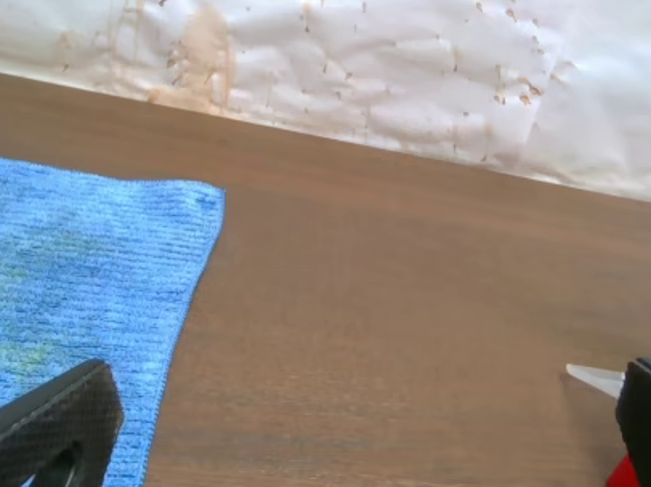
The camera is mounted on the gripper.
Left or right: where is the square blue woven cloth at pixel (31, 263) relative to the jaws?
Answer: left
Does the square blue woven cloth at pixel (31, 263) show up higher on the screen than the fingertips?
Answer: yes
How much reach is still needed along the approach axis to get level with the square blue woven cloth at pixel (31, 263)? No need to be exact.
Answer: 20 centimetres
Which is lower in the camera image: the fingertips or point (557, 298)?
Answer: the fingertips
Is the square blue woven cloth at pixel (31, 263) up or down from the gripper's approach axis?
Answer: down
